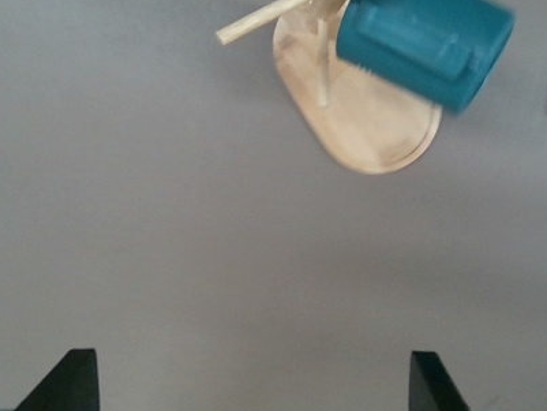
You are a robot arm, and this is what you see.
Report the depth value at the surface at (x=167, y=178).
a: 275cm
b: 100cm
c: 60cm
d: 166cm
c: 60cm
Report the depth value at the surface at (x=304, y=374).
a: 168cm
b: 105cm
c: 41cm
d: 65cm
d: 65cm
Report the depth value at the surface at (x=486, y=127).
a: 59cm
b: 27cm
a: 59cm
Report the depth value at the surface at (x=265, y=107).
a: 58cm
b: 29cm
a: 58cm
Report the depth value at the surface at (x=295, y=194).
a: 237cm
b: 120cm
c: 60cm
c: 60cm
